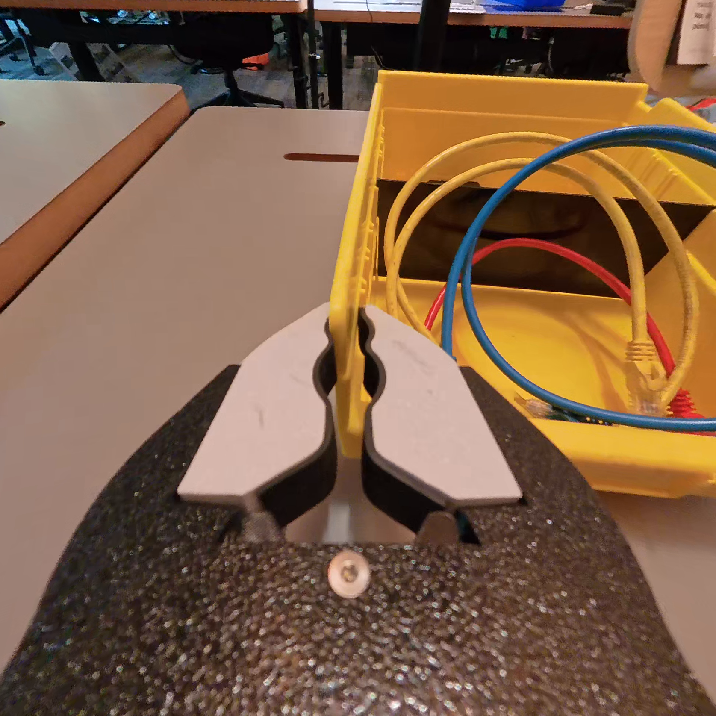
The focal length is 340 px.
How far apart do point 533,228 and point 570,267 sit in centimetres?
4.3

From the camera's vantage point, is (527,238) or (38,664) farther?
(527,238)

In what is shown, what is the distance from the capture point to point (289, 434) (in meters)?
0.076

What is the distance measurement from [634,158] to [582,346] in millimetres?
152

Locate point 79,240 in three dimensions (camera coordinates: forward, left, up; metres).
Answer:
(0.286, 0.240, 0.102)

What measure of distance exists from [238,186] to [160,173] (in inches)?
3.73

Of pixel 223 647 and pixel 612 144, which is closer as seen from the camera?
pixel 223 647

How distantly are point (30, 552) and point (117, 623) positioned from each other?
6.37 inches

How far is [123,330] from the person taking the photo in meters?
0.229

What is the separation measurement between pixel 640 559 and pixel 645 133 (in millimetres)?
193

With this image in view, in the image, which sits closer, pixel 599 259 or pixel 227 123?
pixel 599 259

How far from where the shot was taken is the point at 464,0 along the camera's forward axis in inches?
48.86

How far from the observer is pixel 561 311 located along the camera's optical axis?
0.244m

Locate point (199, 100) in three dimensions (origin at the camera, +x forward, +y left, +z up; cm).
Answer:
(238.0, 116.2, 188.5)

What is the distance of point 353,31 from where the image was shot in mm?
1243

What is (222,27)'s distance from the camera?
1277 mm

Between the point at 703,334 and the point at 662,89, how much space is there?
0.262m

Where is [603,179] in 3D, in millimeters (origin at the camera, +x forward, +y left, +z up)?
(278, -201, 148)

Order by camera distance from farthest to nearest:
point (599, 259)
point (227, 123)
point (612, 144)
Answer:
point (227, 123) > point (599, 259) > point (612, 144)

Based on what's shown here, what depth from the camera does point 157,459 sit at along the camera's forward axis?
7.0cm

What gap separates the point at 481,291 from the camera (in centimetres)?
25.4

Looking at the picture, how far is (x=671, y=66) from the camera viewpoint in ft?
0.953

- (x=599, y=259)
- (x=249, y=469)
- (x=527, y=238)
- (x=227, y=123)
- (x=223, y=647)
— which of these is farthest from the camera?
(x=227, y=123)
